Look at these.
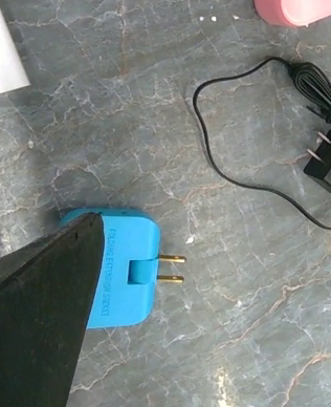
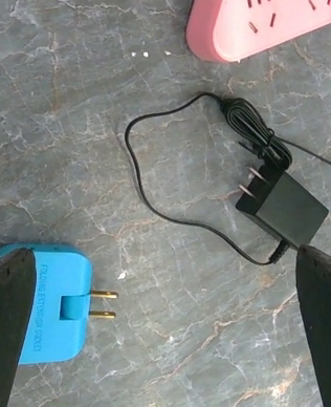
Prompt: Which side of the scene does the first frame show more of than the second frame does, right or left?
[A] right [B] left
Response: [B]

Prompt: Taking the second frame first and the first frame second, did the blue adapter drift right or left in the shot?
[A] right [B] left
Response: [A]

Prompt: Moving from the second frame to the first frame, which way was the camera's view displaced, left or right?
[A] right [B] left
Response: [B]

